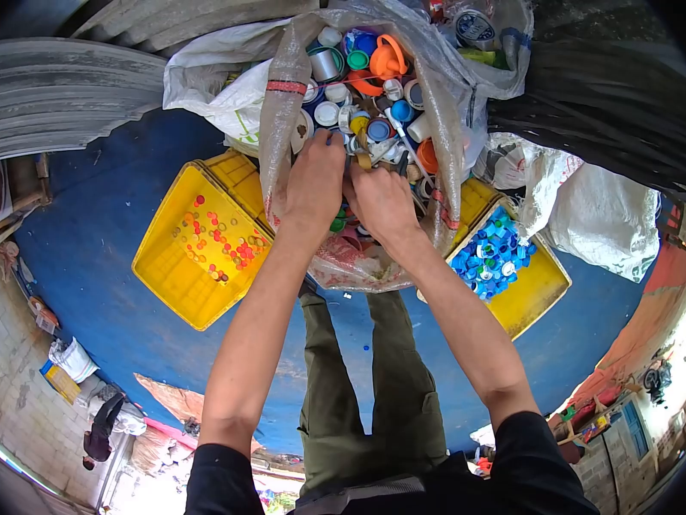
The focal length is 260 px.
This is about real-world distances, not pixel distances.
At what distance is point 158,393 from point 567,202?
3.71m

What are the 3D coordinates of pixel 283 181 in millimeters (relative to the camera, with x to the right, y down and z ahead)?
(-81, -103, 342)

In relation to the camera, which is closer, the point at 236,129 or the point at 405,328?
the point at 236,129

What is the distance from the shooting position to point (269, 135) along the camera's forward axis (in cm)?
28.4

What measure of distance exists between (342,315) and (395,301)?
2.070ft

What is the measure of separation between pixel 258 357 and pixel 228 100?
1.298ft

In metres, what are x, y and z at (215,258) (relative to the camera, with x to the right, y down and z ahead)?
(-0.604, 0.003, 1.142)

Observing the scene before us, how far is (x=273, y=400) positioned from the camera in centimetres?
195.0

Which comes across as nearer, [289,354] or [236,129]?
[236,129]

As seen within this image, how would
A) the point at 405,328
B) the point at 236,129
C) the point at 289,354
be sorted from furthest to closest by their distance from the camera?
the point at 289,354
the point at 405,328
the point at 236,129

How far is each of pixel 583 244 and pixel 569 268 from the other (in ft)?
2.76

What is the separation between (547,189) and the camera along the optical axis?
0.42 m

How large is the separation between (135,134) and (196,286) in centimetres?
80.0

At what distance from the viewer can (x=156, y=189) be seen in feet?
3.26

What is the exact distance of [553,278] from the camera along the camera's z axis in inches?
34.86

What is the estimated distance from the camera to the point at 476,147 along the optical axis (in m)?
0.50

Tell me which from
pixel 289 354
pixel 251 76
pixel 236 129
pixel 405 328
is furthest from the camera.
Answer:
pixel 289 354

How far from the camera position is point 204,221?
40.74 inches

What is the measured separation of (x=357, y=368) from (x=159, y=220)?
1.31m

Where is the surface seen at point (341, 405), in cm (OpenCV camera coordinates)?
(-0.1, 38.3, 60.3)

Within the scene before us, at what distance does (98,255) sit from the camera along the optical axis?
1.19 m

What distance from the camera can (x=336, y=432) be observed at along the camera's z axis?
1.700 ft
